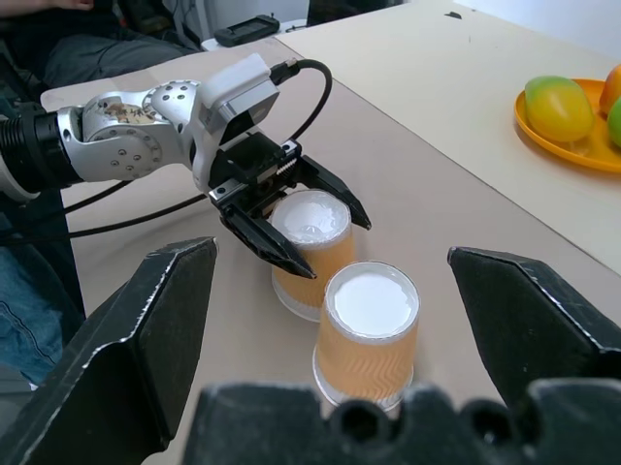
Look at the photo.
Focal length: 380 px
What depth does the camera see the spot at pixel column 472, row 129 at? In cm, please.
47.3 centimetres

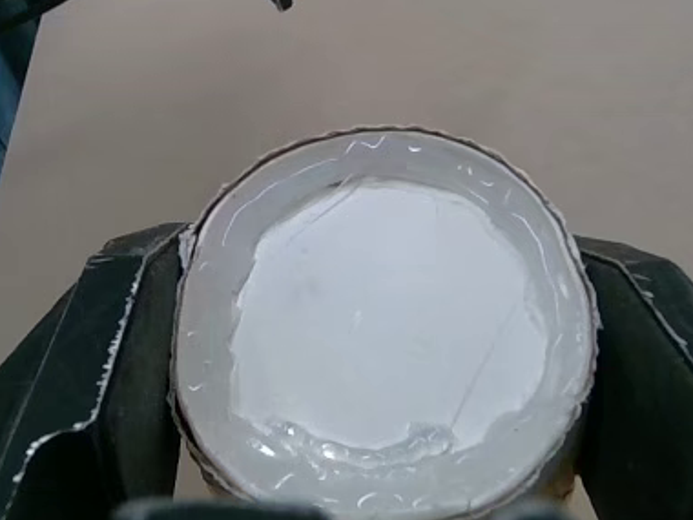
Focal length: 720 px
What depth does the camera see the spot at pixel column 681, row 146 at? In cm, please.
29.1 centimetres

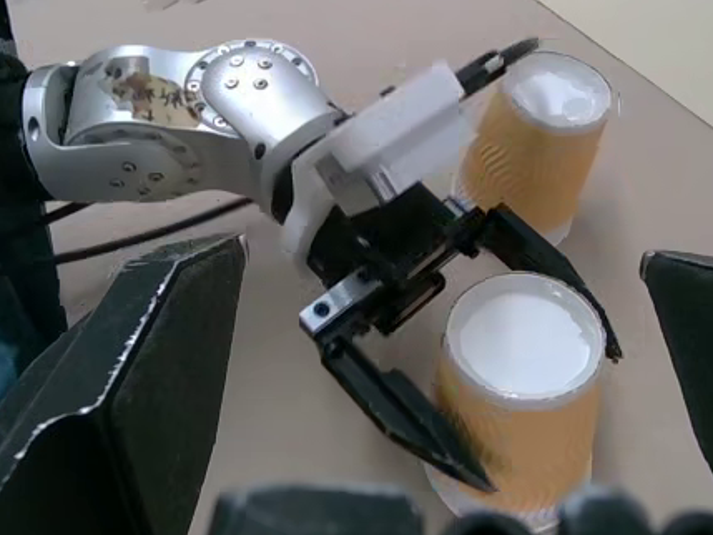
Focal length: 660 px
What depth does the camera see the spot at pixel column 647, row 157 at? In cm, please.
39.0 centimetres

